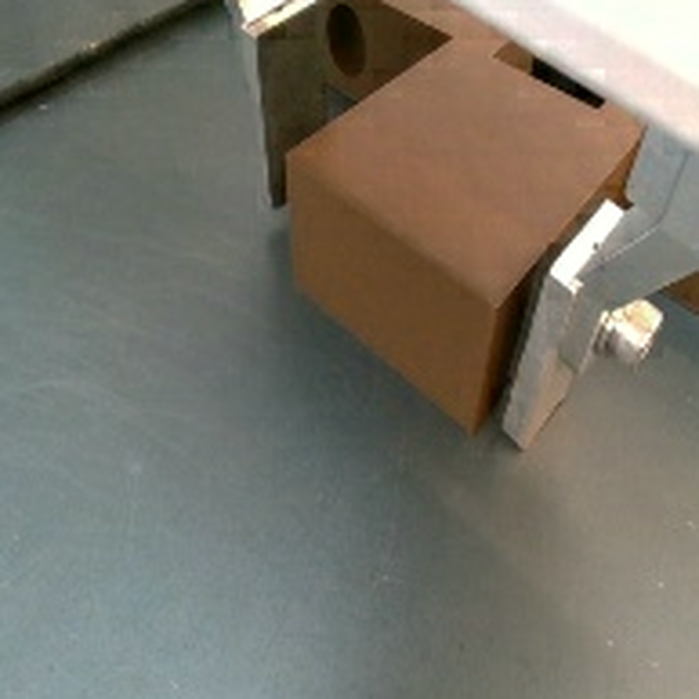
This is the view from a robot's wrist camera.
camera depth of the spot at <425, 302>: 124 millimetres
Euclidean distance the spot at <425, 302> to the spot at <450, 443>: 26 millimetres
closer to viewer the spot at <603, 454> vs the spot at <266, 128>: The spot at <603, 454>
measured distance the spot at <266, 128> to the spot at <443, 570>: 102 millimetres
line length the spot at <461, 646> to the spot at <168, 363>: 86 millimetres
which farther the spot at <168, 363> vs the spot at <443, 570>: The spot at <168, 363>
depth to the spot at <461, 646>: 104 millimetres
